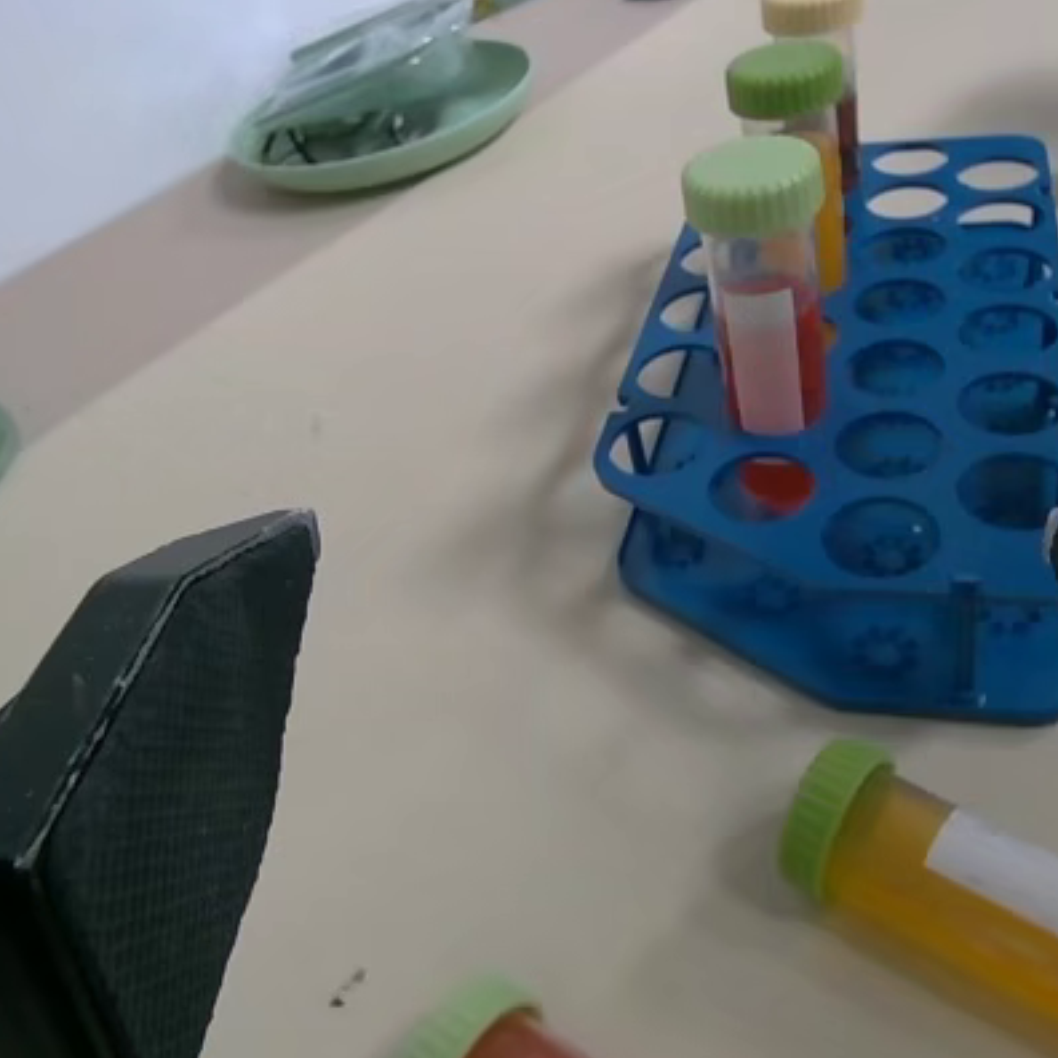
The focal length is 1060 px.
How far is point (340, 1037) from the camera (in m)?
0.225
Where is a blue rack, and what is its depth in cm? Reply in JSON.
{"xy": [901, 597], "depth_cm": 23.7}
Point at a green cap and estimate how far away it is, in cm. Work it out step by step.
Position in the image: (842, 765)
Opposite edges: (790, 879), (864, 743)
Apparent span = √((864 - 790)² + (879 - 743)²) = 155 px
True span ≈ 3.2 cm
Distance = focal length × true span / apparent span = 1060 × 3.2 / 155 = 21.9 cm
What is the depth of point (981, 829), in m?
0.207
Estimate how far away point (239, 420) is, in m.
0.441
